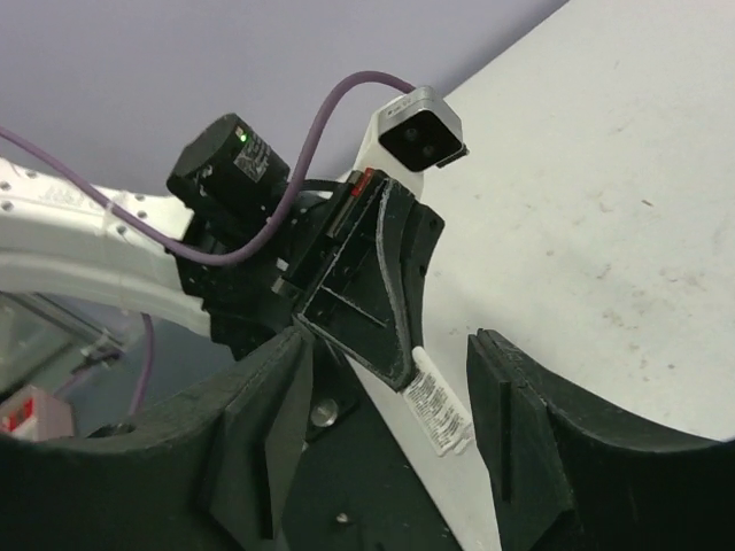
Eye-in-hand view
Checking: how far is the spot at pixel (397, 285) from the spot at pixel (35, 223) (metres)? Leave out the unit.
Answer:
0.299
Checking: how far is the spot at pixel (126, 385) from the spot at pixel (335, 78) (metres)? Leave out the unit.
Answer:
0.518
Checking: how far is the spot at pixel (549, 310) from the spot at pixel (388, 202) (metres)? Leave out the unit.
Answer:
0.256
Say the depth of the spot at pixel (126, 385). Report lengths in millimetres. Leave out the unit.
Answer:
699
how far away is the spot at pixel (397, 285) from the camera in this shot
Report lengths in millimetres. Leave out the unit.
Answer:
276
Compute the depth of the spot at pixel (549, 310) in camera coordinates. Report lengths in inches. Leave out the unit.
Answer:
18.5
